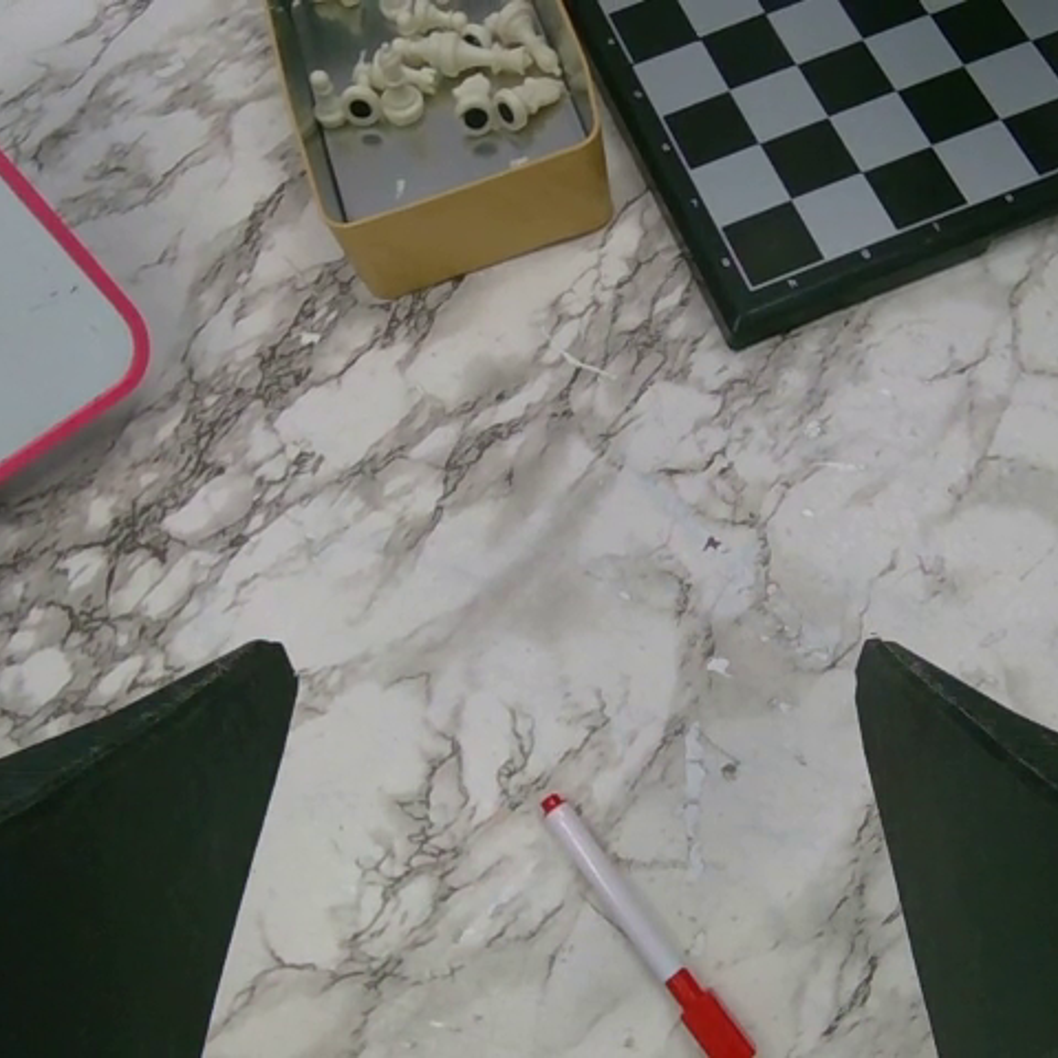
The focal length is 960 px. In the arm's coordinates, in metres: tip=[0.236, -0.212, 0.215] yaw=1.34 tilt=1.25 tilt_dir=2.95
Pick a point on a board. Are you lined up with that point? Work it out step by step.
Board: at (858, 131)
Going straight down, the gripper lands at: (648, 803)
Offset right in the picture ≈ 0.094 m
Offset up in the picture ≈ 0.268 m
Picture right, in the arm's axes = (cos(yaw), sin(yaw)) = (cos(1.34), sin(1.34)) = (0.229, 0.973)
Picture up, in the arm's axes = (-sin(yaw), cos(yaw)) = (-0.973, 0.229)
Move = offset right × picture right + offset up × picture up = 0.094 × (0.229, 0.973) + 0.268 × (-0.973, 0.229) = (-0.239, 0.153) m
New position = tip + move = (0.236, -0.212) + (-0.239, 0.153) = (-0.003, -0.059) m
Distance to move = √((-0.239)² + 0.153²) = 0.284 m
Lined up (within 0.02 m)? 0.284 ≥ 0.02, so no
